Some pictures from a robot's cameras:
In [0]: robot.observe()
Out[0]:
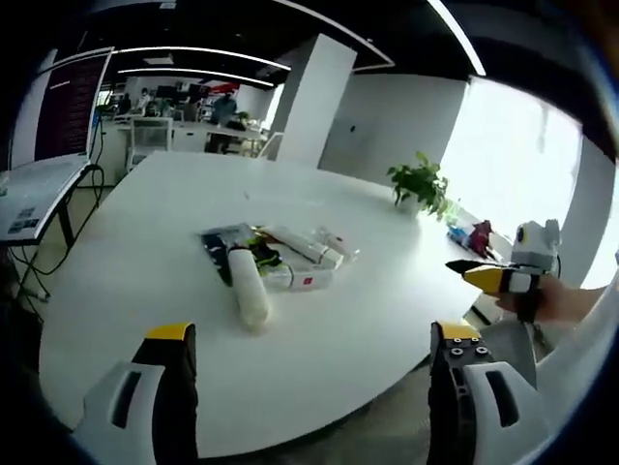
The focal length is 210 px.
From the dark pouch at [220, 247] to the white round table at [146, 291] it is 16.6 centimetres.
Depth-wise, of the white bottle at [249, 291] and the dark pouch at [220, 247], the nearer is the white bottle.
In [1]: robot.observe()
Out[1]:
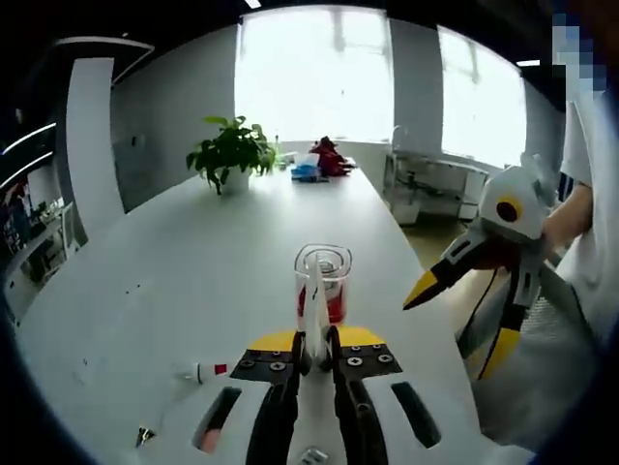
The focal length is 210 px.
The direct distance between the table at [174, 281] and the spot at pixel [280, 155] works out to 123.8 centimetres.
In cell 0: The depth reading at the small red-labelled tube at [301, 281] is 33.3 centimetres.
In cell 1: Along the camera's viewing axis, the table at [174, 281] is 34.1 centimetres out.
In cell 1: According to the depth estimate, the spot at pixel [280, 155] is 139.2 centimetres from the camera.
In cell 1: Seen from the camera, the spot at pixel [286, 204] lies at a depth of 69.3 centimetres.
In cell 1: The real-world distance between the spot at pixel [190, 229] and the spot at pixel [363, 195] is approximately 63.3 centimetres.
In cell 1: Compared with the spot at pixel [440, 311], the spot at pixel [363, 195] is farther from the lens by 50.4 centimetres.
